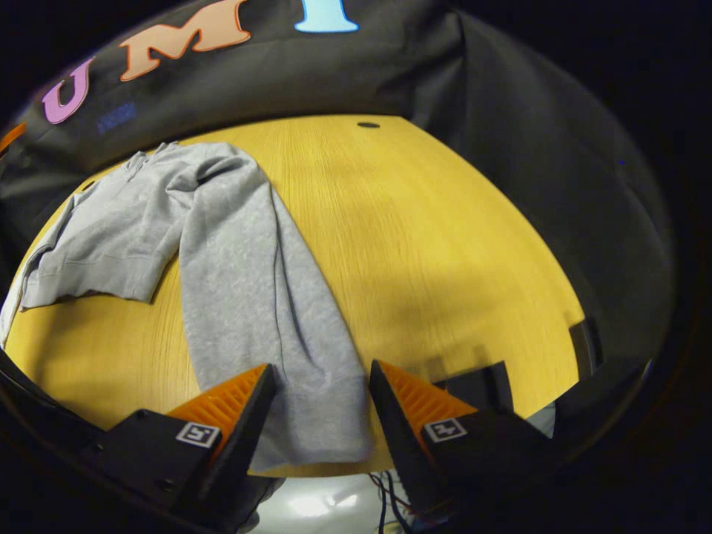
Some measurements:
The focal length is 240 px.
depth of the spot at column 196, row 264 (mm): 186
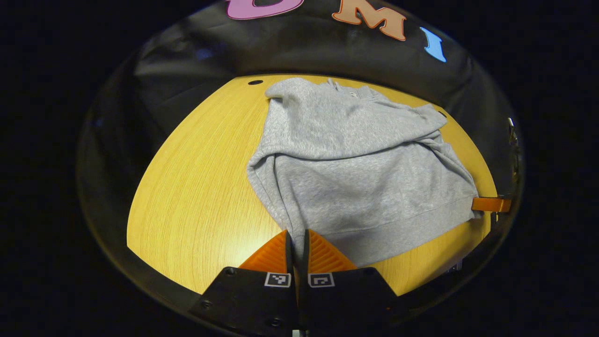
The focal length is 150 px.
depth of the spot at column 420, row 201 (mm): 160
